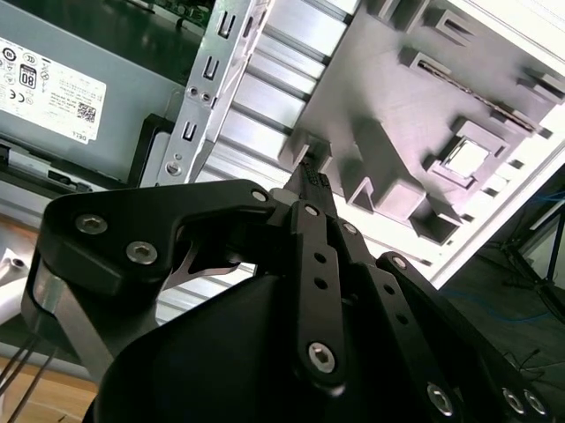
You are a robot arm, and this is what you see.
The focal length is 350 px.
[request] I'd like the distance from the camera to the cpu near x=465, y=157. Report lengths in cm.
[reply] 36.0
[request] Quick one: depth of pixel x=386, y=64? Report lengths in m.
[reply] 0.329
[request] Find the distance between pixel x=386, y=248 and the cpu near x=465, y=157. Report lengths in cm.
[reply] 15.1
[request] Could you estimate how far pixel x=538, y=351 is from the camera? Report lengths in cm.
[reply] 184.0
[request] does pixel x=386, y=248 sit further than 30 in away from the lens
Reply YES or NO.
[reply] NO
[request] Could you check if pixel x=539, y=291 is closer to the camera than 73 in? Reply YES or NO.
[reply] YES
